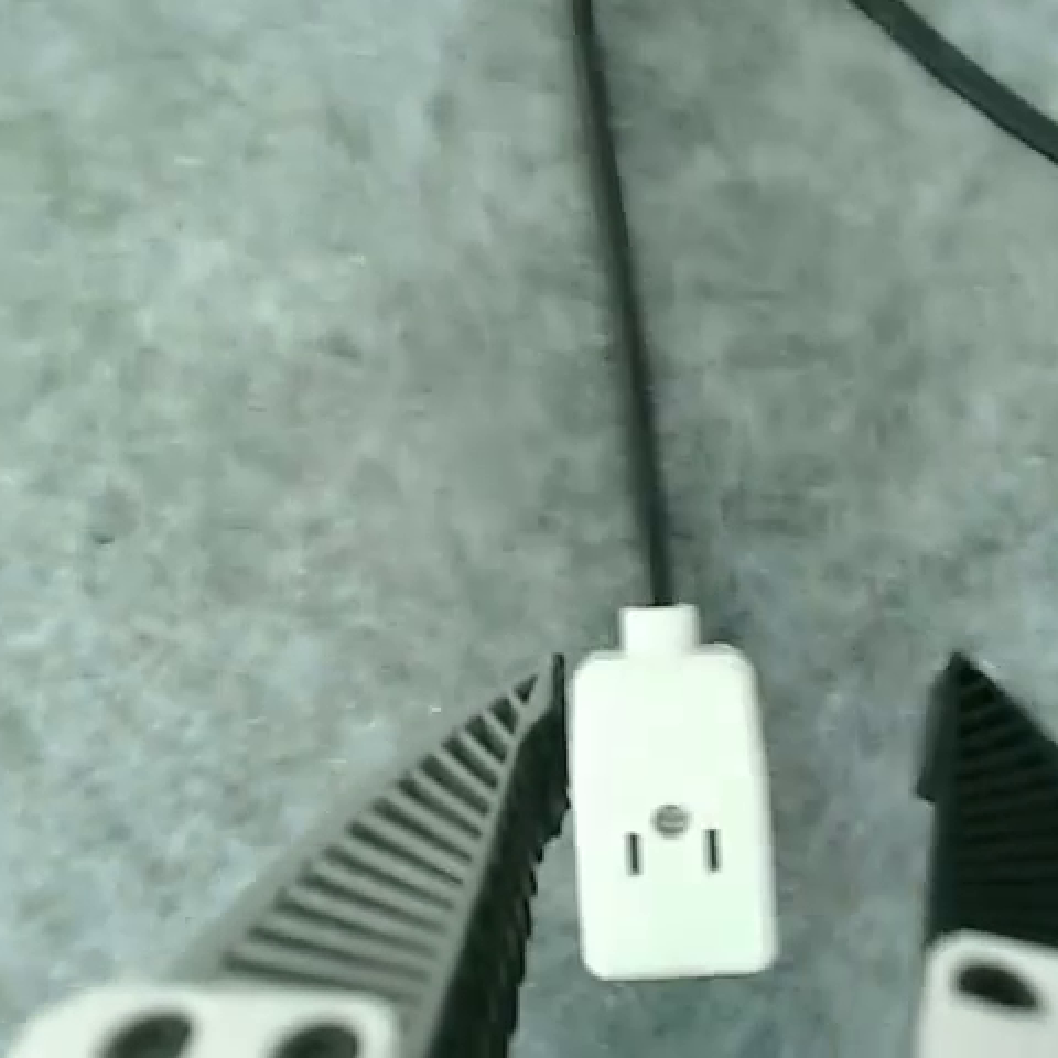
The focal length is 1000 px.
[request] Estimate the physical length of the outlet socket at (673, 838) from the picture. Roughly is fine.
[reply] I make the outlet socket at (673, 838) about 2 inches.
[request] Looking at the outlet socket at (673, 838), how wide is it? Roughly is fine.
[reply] Just about 1 inch.
